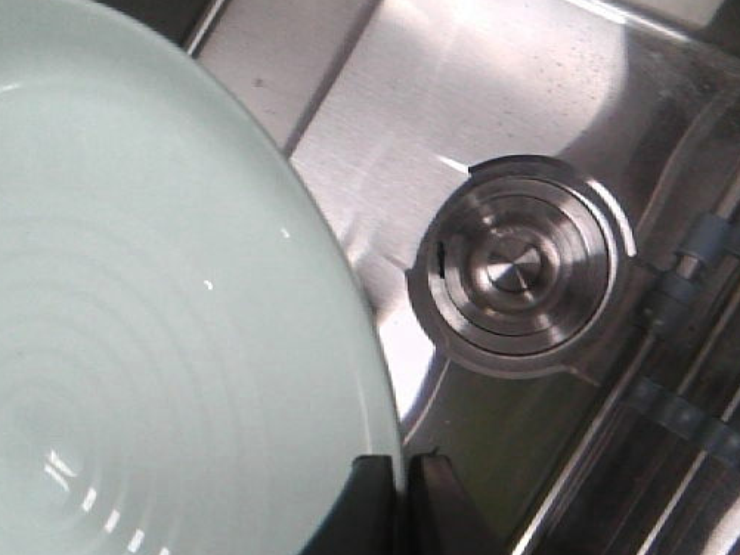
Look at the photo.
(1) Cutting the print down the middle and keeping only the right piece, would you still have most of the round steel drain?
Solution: Yes.
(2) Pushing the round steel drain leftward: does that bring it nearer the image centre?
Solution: Yes.
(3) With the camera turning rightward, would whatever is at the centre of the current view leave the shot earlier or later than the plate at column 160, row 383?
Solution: Later.
